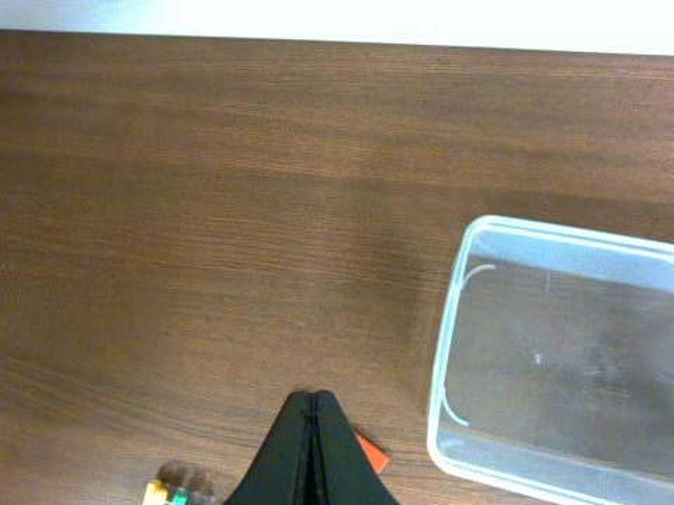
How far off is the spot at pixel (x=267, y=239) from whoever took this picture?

The spot at pixel (x=267, y=239) appears at a camera distance of 45.4 centimetres.

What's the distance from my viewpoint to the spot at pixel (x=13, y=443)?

Seen from the camera, the spot at pixel (x=13, y=443) lies at a depth of 43.5 centimetres.

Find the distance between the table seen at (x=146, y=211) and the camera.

The range from the camera to the table seen at (x=146, y=211) is 46.8 centimetres.

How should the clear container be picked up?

Grip it gently by one of its side walls or its rim and keep it level while lifting.

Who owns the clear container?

The photo can't tell who owns it.

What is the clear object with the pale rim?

It is an open, see-through plastic container.

